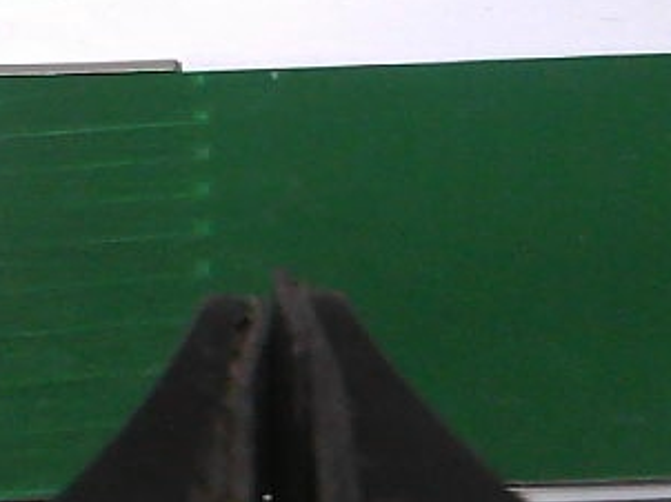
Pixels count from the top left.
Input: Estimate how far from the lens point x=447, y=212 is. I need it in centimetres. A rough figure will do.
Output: 33
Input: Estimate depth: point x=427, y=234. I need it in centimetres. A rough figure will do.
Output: 32
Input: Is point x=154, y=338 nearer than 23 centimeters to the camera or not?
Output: Nope.
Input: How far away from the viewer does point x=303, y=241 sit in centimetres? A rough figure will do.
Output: 32
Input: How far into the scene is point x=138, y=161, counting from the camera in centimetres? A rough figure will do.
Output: 34
